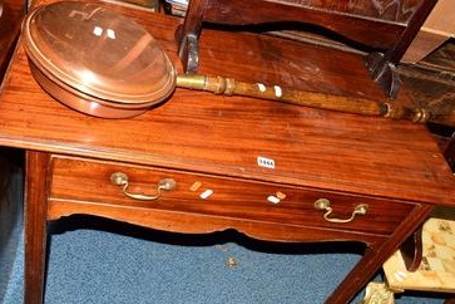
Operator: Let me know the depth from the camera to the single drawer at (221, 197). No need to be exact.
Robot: 138 centimeters
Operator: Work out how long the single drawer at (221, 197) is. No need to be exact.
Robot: 73 centimeters
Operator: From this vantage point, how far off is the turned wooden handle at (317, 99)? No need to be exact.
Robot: 148 centimeters
